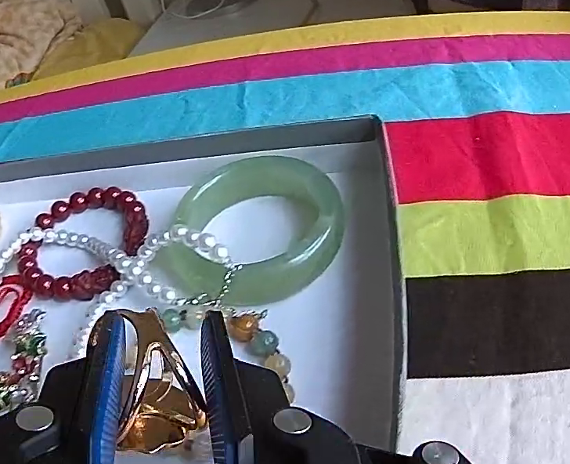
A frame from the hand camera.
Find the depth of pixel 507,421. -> 5.8 inches
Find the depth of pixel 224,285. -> 7.3 inches
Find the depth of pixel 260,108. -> 12.0 inches
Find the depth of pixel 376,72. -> 12.3 inches
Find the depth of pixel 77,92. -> 15.4 inches
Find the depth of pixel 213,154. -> 9.6 inches
